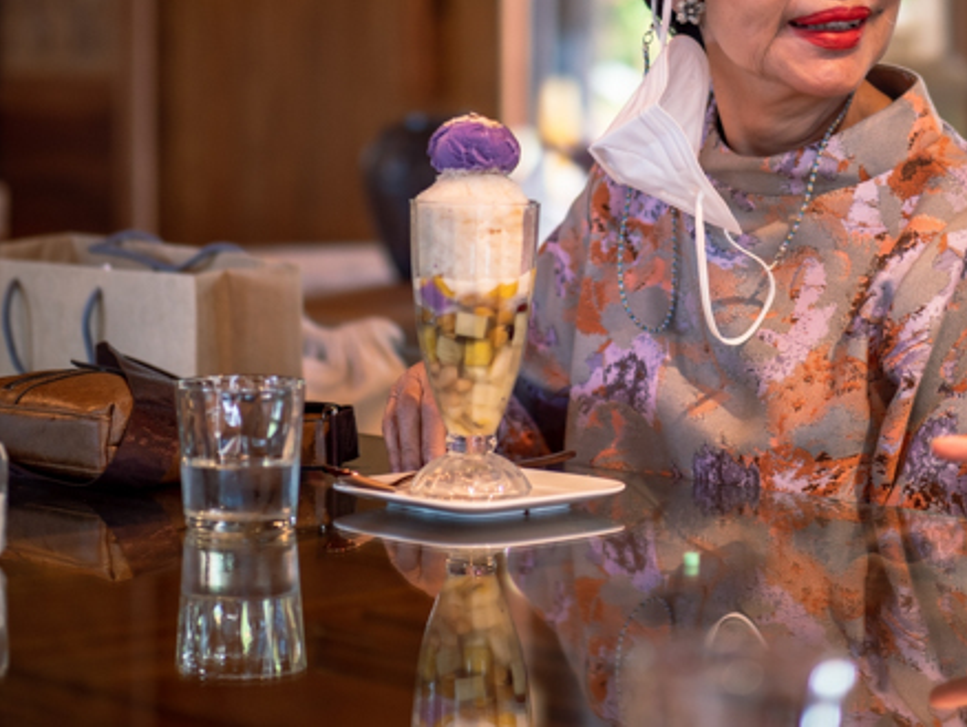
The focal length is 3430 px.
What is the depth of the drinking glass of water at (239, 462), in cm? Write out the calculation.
Edges: (235, 375), (235, 531)
Physical size ≈ 9.9 cm
Size in pixels = 531 − 375 = 156 px
Distance = focal length × physical size / size in pixels = 3430 × 9.9 / 156 = 217.7 cm
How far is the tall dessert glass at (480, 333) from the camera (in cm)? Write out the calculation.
Edges: (477, 215), (469, 499)
Physical size ≈ 18.1 cm
Size in pixels = √((477 − 469)² + (499 − 215)²) = 284 px
Distance = focal length × physical size / size in pixels = 3430 × 18.1 / 284 = 218.6 cm
